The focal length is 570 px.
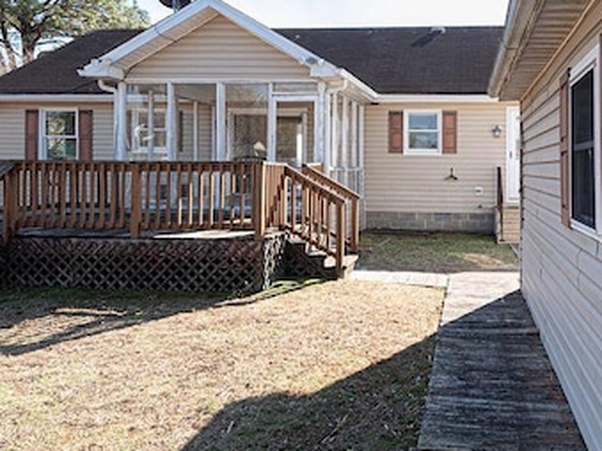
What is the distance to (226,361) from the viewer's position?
16.1ft

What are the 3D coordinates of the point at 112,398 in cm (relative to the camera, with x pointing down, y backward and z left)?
(121, -410, 132)

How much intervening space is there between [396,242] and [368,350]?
7010mm

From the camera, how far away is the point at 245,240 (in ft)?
24.6

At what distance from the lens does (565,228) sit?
418cm

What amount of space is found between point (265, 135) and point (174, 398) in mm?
10174

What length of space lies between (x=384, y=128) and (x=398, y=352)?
30.0 feet

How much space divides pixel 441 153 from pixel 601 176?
34.1 ft

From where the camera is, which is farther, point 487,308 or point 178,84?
point 178,84

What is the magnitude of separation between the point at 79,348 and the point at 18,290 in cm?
281

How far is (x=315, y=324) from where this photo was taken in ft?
19.6

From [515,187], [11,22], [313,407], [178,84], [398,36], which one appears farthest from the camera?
[11,22]

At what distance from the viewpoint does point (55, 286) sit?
7.71 m

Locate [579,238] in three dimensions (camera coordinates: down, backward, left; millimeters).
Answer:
(84, -3685, -1811)

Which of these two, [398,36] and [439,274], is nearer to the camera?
[439,274]

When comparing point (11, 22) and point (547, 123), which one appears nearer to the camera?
point (547, 123)

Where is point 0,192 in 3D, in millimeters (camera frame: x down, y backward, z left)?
(-441, -7639, 3958)

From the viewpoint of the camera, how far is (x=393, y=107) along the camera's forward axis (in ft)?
43.8

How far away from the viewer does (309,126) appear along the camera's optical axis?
43.2 feet

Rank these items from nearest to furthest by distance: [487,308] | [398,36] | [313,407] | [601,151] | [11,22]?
[601,151], [313,407], [487,308], [398,36], [11,22]

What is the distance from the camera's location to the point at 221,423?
3.68 metres

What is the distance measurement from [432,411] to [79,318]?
4.19m

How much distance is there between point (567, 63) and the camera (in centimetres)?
414
